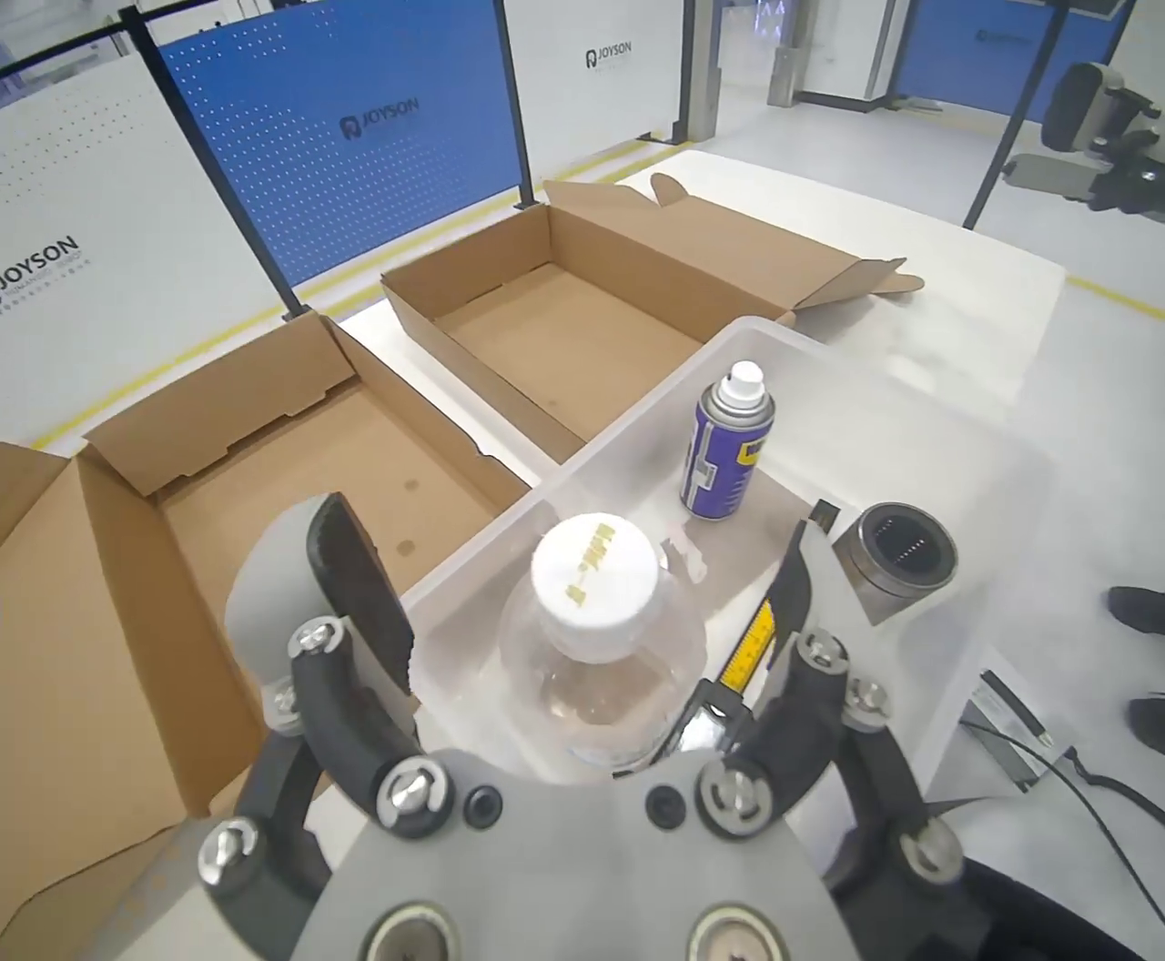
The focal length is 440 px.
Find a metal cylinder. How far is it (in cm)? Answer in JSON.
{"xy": [887, 535], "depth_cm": 23.7}
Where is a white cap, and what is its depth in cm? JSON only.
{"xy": [742, 389], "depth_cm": 23.1}
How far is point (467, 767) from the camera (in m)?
0.064
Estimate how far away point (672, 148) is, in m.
2.813
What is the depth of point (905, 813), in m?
0.066
